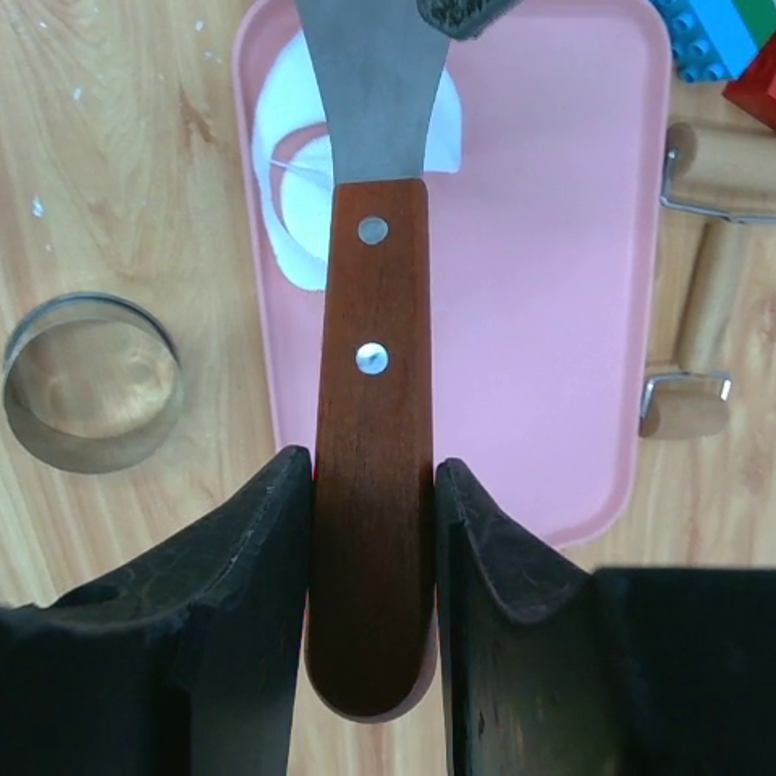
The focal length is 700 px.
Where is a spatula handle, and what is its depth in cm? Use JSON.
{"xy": [371, 605], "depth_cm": 12.7}
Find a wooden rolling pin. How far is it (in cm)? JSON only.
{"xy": [728, 160], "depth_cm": 36.1}
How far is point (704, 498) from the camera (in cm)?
49.1
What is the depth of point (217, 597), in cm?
7.6
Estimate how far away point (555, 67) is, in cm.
33.7
